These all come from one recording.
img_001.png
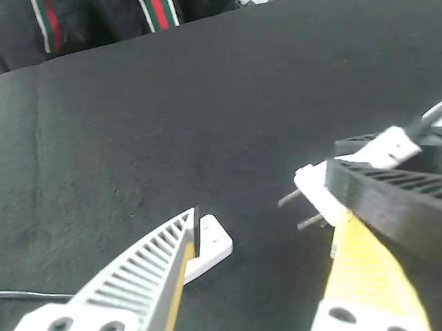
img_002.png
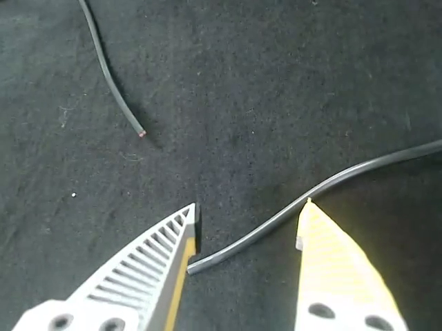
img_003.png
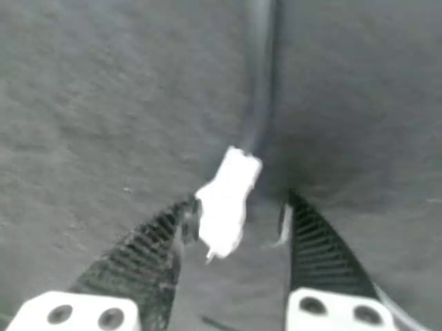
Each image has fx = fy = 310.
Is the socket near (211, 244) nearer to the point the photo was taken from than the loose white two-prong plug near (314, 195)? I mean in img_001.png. No
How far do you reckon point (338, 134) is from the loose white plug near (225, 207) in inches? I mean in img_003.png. 2
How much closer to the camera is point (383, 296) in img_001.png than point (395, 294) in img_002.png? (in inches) 2
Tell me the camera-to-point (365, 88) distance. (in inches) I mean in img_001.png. 13
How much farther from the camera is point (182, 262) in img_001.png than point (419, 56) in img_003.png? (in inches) 1
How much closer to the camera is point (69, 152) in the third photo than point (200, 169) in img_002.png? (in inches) 2
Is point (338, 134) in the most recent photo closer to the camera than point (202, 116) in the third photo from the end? Yes
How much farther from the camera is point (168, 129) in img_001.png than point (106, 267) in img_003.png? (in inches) 9
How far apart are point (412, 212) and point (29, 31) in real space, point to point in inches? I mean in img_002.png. 11
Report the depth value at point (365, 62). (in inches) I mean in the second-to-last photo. 6
